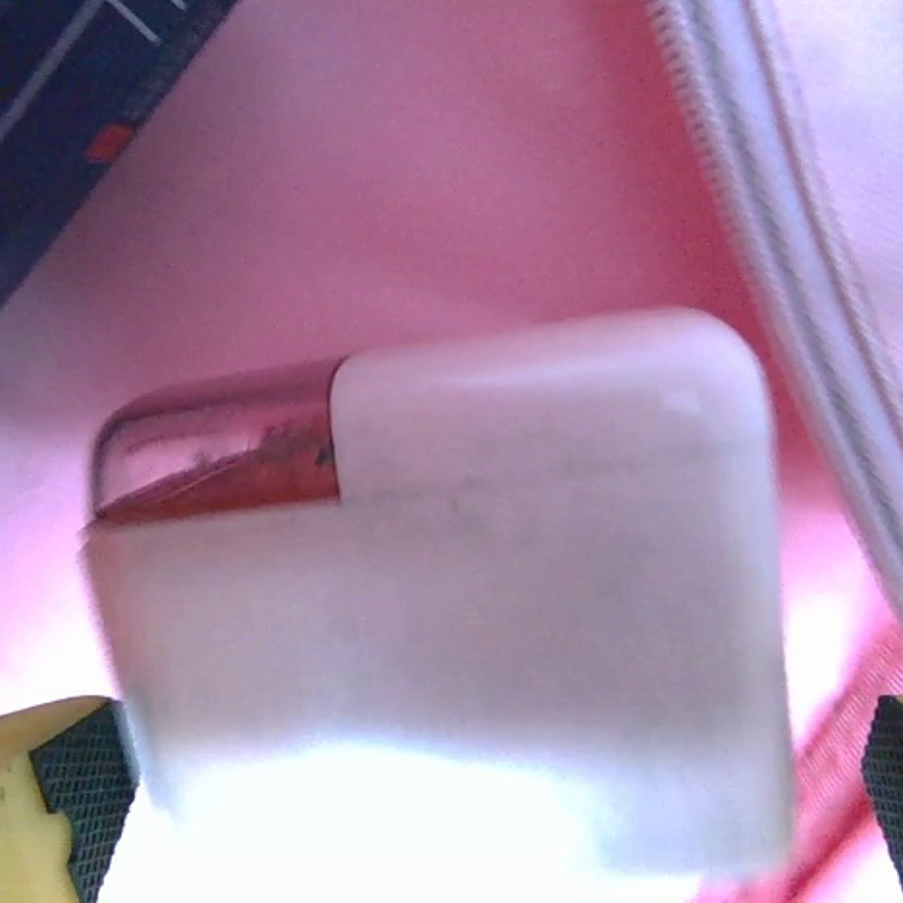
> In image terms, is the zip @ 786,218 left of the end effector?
No
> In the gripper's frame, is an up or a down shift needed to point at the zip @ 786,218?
Up
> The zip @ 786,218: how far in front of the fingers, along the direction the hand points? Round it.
3 cm
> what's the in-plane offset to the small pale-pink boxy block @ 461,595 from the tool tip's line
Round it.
Left 0 cm, up 2 cm
